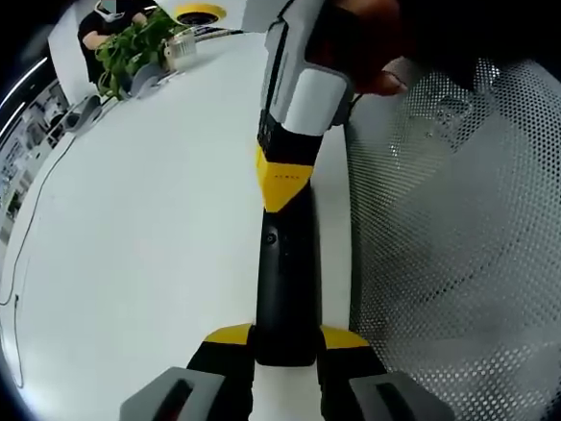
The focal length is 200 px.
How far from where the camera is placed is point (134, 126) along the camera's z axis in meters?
0.283

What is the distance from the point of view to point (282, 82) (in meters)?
0.072

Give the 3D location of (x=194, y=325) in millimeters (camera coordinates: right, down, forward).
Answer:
(-61, 79, 116)

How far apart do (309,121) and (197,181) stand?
14.4 cm

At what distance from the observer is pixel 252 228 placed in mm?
156

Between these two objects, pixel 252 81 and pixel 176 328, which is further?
pixel 252 81

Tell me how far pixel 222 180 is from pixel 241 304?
11.3cm

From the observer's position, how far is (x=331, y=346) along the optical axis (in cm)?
7.4

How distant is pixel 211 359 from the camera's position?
0.060 m

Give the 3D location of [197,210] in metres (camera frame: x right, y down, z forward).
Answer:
(-0.073, -0.001, 0.168)

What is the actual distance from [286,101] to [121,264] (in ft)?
0.622

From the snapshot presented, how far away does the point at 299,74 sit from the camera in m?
0.064

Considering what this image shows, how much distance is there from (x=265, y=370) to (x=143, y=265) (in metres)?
0.129

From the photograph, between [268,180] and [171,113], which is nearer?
[268,180]

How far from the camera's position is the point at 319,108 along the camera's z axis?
7.4cm

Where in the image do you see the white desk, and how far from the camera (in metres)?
(144, 238), 0.155 metres

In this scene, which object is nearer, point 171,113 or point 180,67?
point 171,113

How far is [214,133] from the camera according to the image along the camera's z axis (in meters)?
0.231
